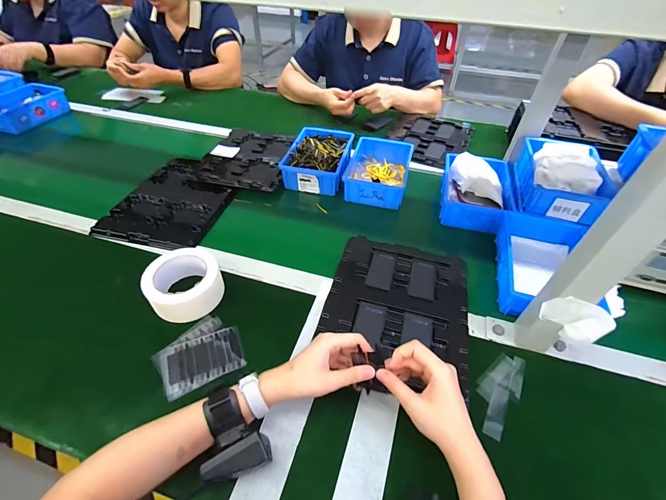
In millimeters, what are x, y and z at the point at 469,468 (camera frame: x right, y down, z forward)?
(134, 213, 315)

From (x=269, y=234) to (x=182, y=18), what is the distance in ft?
3.22

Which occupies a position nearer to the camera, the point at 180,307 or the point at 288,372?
the point at 288,372

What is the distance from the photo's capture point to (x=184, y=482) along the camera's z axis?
353 millimetres

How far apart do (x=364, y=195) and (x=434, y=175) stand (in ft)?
0.69

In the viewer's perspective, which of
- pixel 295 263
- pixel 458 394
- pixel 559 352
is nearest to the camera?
pixel 458 394

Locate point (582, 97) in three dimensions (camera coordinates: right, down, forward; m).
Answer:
(0.672, -0.411, 0.867)

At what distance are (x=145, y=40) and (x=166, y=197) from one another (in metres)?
0.94

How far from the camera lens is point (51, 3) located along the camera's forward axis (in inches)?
49.31

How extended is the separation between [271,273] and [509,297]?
39.4 cm

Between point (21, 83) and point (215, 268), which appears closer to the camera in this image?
point (215, 268)

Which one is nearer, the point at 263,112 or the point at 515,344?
the point at 515,344

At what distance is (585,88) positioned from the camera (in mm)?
860

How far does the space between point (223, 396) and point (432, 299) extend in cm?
34.5

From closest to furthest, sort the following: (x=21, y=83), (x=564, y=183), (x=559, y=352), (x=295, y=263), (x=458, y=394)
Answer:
(x=458, y=394)
(x=559, y=352)
(x=564, y=183)
(x=295, y=263)
(x=21, y=83)

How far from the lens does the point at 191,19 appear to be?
3.834 ft

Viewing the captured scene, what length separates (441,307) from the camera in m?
0.52

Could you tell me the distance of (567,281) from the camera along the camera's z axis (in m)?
0.39

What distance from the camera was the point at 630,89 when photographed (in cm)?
95.9

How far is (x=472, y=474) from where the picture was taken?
1.028ft

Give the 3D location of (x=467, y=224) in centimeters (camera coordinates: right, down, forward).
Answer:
(27.4, -5.3, 65.7)

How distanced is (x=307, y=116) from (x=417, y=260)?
66.0 centimetres

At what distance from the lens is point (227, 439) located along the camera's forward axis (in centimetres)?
35.6
